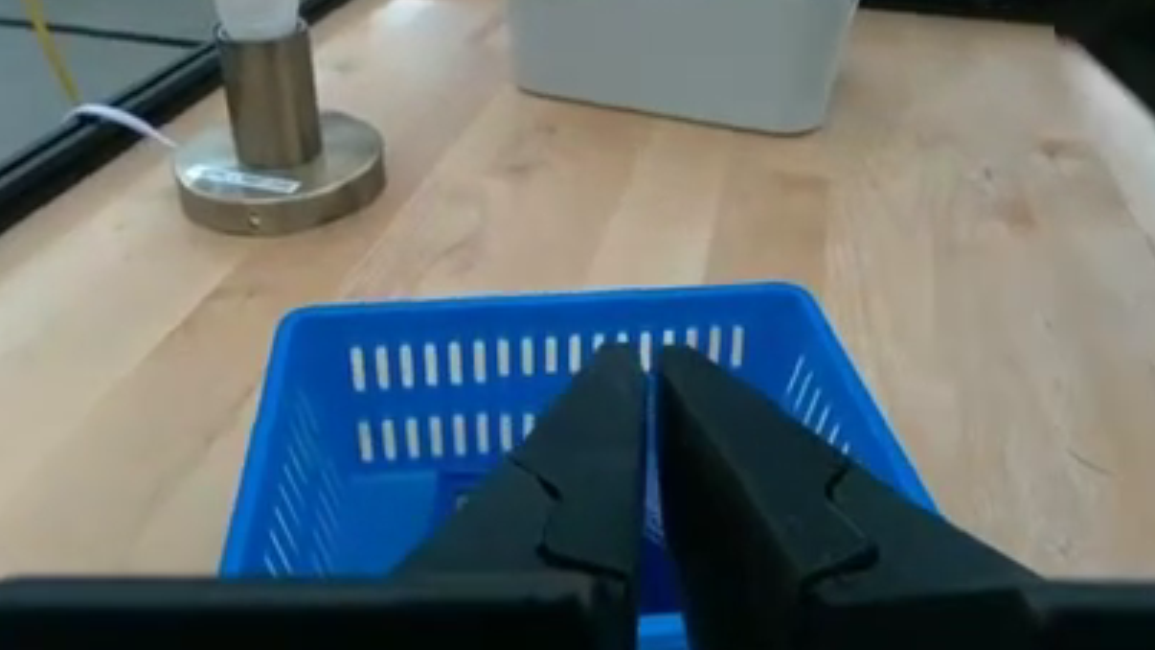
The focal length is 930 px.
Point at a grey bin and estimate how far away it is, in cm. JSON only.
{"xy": [668, 33], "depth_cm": 49.2}
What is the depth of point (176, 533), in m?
0.27
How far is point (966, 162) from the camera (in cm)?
47.9
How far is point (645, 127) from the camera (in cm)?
51.0
